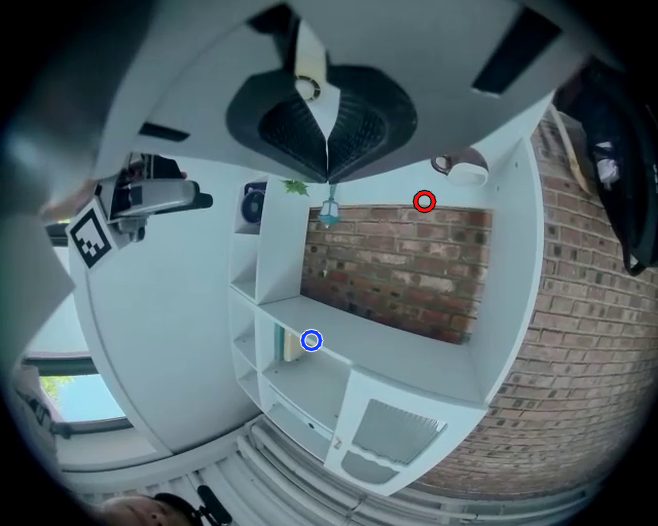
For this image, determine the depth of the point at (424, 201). About 43.9 centimeters
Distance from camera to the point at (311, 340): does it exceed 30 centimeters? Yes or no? Yes
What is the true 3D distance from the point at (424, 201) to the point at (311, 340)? About 54.7 centimeters
